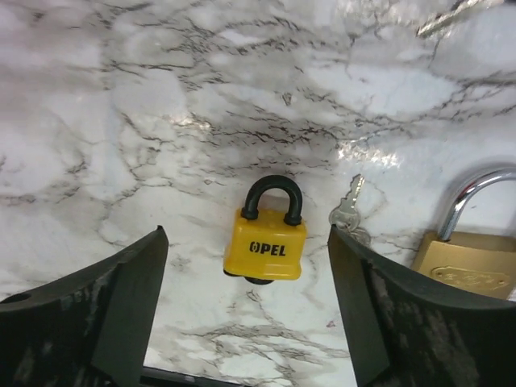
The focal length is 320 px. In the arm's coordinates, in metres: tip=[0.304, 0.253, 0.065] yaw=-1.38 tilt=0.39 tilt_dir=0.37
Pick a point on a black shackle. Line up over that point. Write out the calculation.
Black shackle: at (271, 181)
Where the gripper would land: (254, 197)
Error right in the image ≈ 0.010 m
Error up in the image ≈ 0.008 m
Image right, in the arm's axes = (cos(yaw), sin(yaw)) = (cos(-1.38), sin(-1.38)) = (0.190, -0.982)
Image up, in the arm's axes = (-sin(yaw), cos(yaw)) = (0.982, 0.190)
Move = error right * image right + error up * image up = 0.010 * (0.190, -0.982) + 0.008 * (0.982, 0.190) = (0.010, -0.008) m
Target = tip + move = (0.304, 0.253) + (0.010, -0.008) = (0.314, 0.245) m
Length of the move = sqrt(0.010^2 + (-0.008)^2) = 0.013 m
Lined up to begin with (within 0.02 m)? 0.013 < 0.02, so yes
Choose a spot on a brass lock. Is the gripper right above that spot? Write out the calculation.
Brass lock: at (472, 262)
Where the gripper would land: (254, 197)
Error right in the image ≈ 0.136 m
Error up in the image ≈ -0.045 m
Image right, in the arm's axes = (cos(yaw), sin(yaw)) = (cos(-1.38), sin(-1.38)) = (0.190, -0.982)
Image up, in the arm's axes = (-sin(yaw), cos(yaw)) = (0.982, 0.190)
Move = error right * image right + error up * image up = 0.136 * (0.190, -0.982) + (-0.045) * (0.982, 0.190) = (-0.018, -0.142) m
Target = tip + move = (0.304, 0.253) + (-0.018, -0.142) = (0.286, 0.111) m
Length of the move = sqrt((-0.018)^2 + (-0.142)^2) = 0.143 m
Lined up (within 0.02 m)? 0.143 >= 0.02, so no
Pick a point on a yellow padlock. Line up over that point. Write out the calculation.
Yellow padlock: at (264, 251)
Where the gripper would land: (254, 197)
Error right in the image ≈ 0.006 m
Error up in the image ≈ -0.031 m
Image right, in the arm's axes = (cos(yaw), sin(yaw)) = (cos(-1.38), sin(-1.38)) = (0.190, -0.982)
Image up, in the arm's axes = (-sin(yaw), cos(yaw)) = (0.982, 0.190)
Move = error right * image right + error up * image up = 0.006 * (0.190, -0.982) + (-0.031) * (0.982, 0.190) = (-0.029, -0.012) m
Target = tip + move = (0.304, 0.253) + (-0.029, -0.012) = (0.275, 0.241) m
Length of the move = sqrt((-0.029)^2 + (-0.012)^2) = 0.031 m
Lined up to begin with (within 0.02 m)? 0.031 >= 0.02, so no
